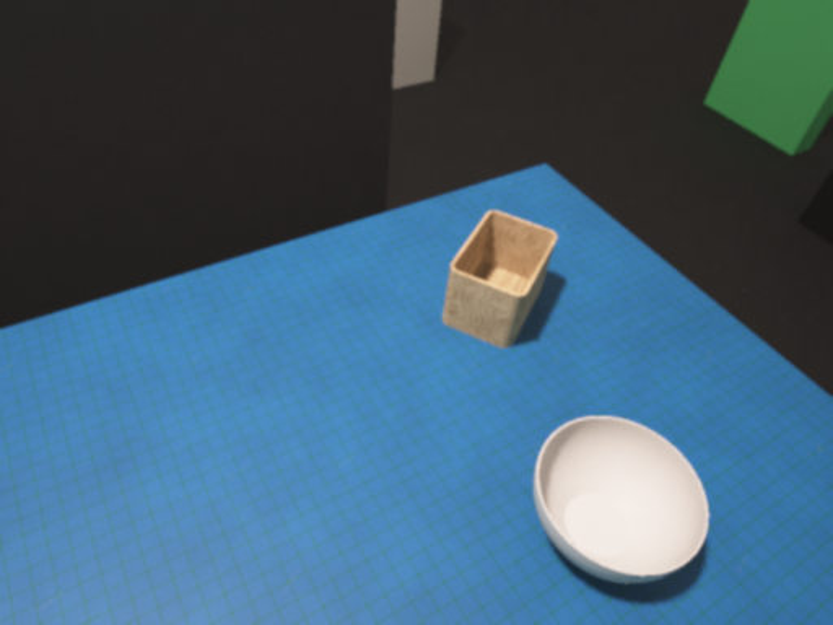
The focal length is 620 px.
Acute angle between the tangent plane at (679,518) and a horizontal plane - 64 deg
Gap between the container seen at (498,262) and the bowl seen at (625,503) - 10.3 centimeters
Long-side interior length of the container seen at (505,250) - 8.3 centimeters
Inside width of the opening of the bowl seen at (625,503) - 9.7 centimeters
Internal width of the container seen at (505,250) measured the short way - 5.7 centimeters
